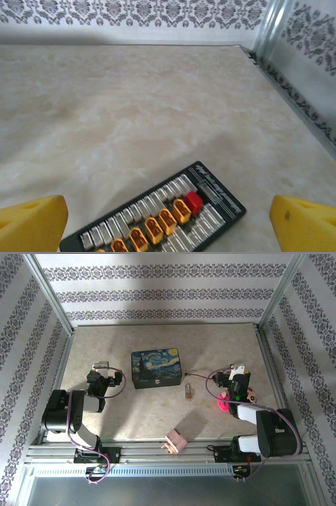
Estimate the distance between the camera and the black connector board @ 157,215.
About 176 mm.
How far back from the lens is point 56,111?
The camera is 284 mm from point 56,111.
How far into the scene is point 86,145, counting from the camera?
Somewhere near 246 mm.
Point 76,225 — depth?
Approximately 181 mm.
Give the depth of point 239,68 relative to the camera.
The camera is 412 mm from point 239,68.
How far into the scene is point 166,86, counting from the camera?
Its depth is about 345 mm.
